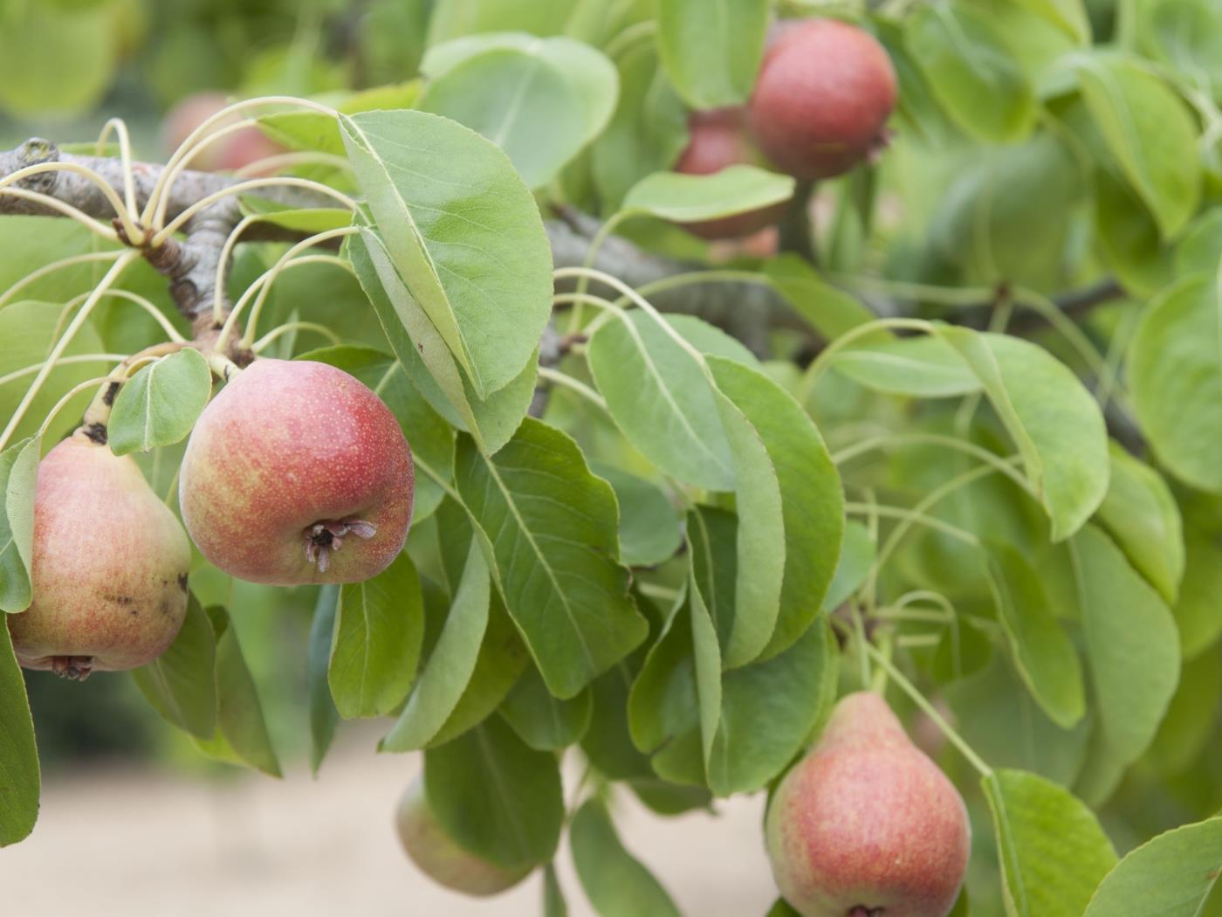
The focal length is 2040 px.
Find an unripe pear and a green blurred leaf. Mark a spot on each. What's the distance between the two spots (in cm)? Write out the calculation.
Unripe pear: at (100, 565), depth: about 49.5 cm
Green blurred leaf: at (458, 237), depth: about 50.2 cm
Difference in the image plane: about 11.8 cm
Depth difference = 50.2 - 49.5 = 0.7 cm
Total distance = sqrt(difference in the image plane^2 + depth difference^2) = sqrt(11.8^2 + 0.7^2) = 11.8 cm
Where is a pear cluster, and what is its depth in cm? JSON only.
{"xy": [797, 113], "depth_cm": 68.4}
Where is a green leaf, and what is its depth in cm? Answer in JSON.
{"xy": [798, 501], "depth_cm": 54.9}
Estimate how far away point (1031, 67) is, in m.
0.759
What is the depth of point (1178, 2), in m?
0.798
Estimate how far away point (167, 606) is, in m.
0.507
